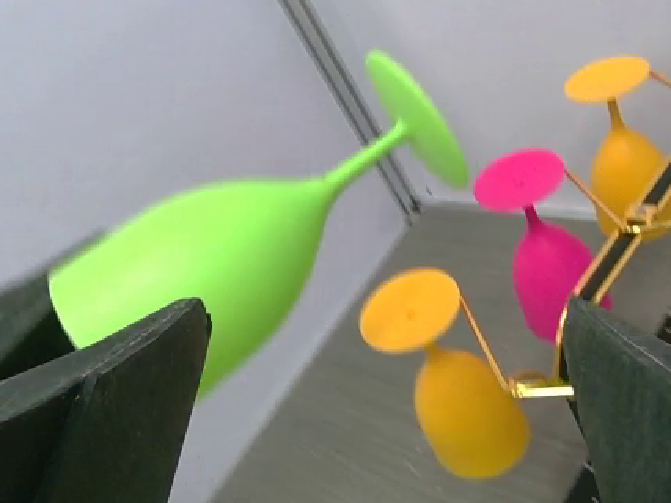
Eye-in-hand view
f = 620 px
Any idea how far the point at 164,363 is from the point at 618,25, in metres? -> That's roughly 0.652 m.
Give an estimate of the distance between the point at 555,417 and the point at 289,32. Report lengths in metres. -> roughly 0.626 m
What's the camera depth reading for the point at 181,13, in metres? -> 0.782 m.
